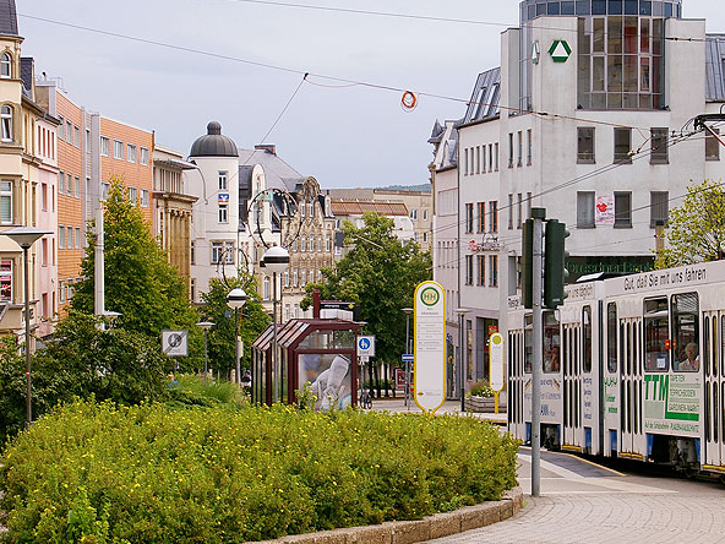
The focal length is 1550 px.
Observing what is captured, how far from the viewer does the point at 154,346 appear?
1088 inches

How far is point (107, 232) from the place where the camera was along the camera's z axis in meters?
62.3

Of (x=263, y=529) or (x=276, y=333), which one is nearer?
(x=263, y=529)

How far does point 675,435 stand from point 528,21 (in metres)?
49.1

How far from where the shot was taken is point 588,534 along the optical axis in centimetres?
1444

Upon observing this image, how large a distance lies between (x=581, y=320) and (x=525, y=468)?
2.73 m

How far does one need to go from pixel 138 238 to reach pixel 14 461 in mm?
48021

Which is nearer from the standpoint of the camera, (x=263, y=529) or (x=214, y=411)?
(x=263, y=529)

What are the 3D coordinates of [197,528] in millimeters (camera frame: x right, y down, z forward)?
(-1228, 1914, 11672)

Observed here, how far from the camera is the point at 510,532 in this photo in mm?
14517

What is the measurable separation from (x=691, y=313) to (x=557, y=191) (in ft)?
160

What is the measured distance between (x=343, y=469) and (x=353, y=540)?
0.67m

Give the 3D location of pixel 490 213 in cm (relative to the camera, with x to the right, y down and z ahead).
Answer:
(652, -296, 7898)

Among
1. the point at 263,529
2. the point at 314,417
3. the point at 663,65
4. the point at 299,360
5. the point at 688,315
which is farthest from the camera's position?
the point at 663,65

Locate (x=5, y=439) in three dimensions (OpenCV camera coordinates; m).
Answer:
(-6.08, 2.85, 26.72)

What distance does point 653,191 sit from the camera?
69329mm

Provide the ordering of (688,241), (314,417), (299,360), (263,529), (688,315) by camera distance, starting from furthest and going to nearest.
(688,241)
(299,360)
(688,315)
(314,417)
(263,529)

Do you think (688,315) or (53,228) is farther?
(53,228)

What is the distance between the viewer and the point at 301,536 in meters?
12.5

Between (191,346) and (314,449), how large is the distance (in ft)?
173

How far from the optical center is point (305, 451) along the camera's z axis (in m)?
14.2

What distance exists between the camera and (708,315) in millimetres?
20646

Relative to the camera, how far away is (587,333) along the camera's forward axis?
2576 cm
